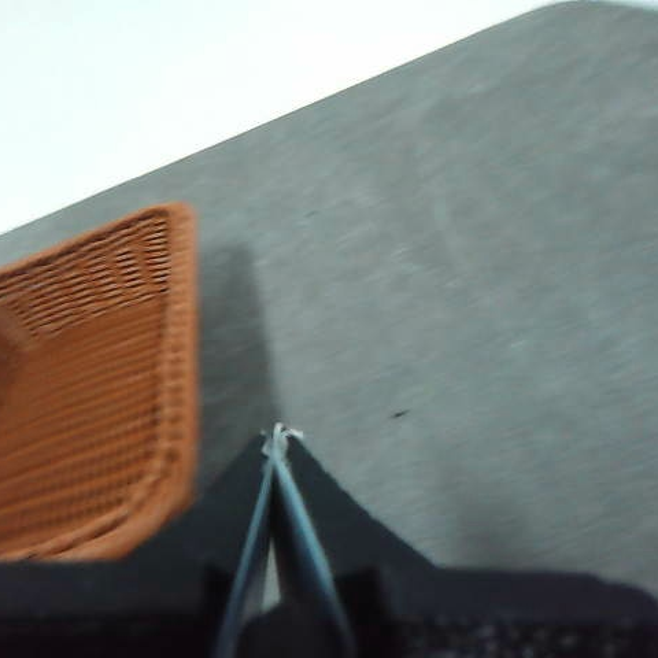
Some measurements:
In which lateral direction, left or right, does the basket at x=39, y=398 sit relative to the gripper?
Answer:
left
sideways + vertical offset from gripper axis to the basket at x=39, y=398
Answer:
150 mm to the left and 108 mm down
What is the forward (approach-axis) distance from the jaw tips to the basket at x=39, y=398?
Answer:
approx. 228 mm
